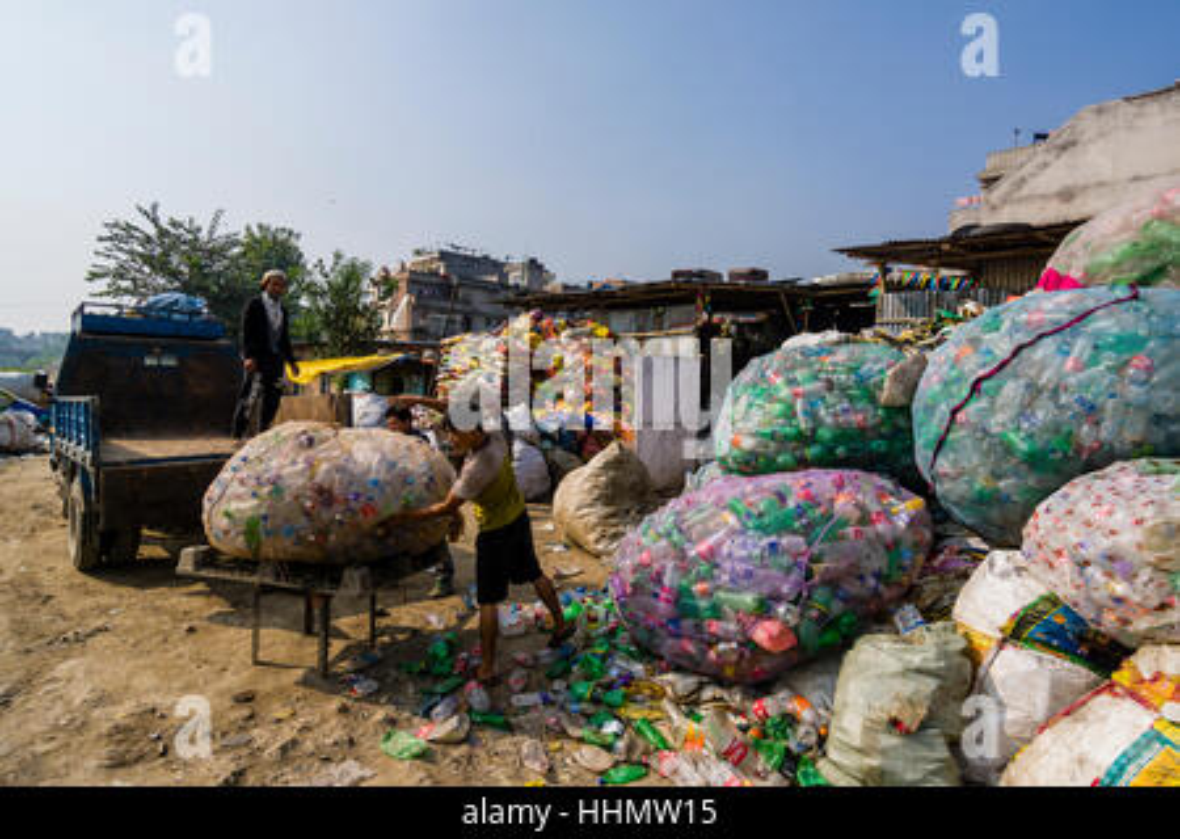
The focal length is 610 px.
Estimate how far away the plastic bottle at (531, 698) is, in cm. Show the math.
Opposite edges: (510, 700), (553, 698)
Real size: about 20.4 cm
Apparent size = sqrt((553 - 510)^2 + (700 - 698)^2) = 43 px
Distance from the camera = focal length * real size / apparent size = 610 * 20.4 / 43 = 289.4 cm
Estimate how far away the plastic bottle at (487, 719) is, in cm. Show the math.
Opposite edges: (469, 716), (510, 722)
Real size: about 18.5 cm
Apparent size = sqrt((510 - 469)^2 + (722 - 716)^2) = 41 px
Distance from the camera = focal length * real size / apparent size = 610 * 18.5 / 41 = 275.2 cm
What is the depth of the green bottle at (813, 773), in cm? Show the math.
Opposite edges: (794, 781), (829, 781)
Real size: about 12.6 cm
Apparent size = 829 - 794 = 35 px
Distance from the camera = focal length * real size / apparent size = 610 * 12.6 / 35 = 219.6 cm
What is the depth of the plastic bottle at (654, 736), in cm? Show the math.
Opposite edges: (637, 719), (667, 749)
Real size: about 17.9 cm
Apparent size = sqrt((667 - 637)^2 + (749 - 719)^2) = 42 px
Distance from the camera = focal length * real size / apparent size = 610 * 17.9 / 42 = 260.0 cm
